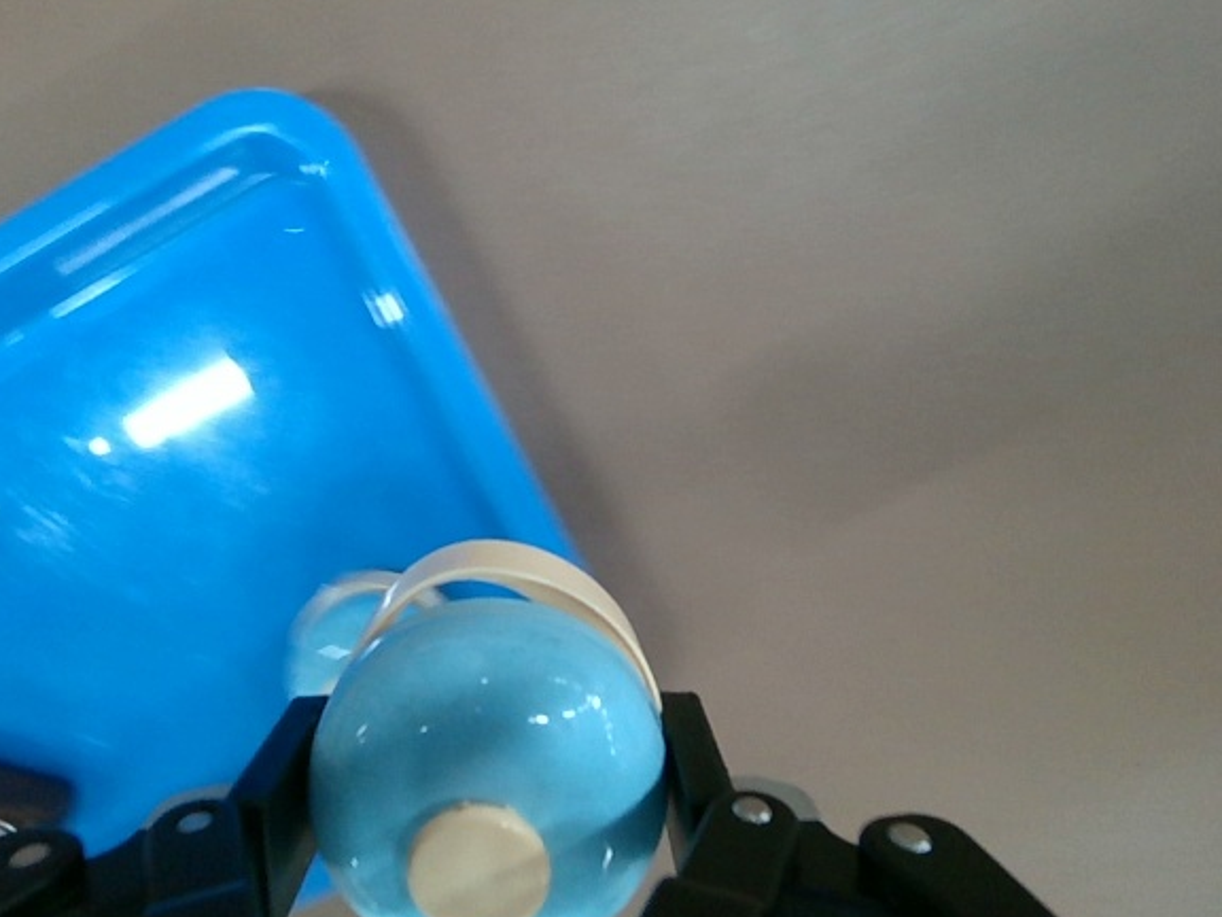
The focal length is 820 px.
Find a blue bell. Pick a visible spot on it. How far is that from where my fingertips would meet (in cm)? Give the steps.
Where the fingertips would meet: pixel (493, 729), depth ≈ 16.4 cm
Blue bell: pixel (489, 763), depth ≈ 11.2 cm
Forward = object depth - fingertip depth = 11.2 - 16.4 = -5.2 cm
Right of the fingertips ≈ 0.3 cm
Down from the fingertips ≈ -1.4 cm
Straight-line distance = sqrt(forward^2 + right^2 + down^2) = sqrt((-5.2)^2 + 0.3^2 + (-1.4)^2) = 5.4 cm
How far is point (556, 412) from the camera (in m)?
0.30
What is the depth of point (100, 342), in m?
0.30
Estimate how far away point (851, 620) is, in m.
0.31
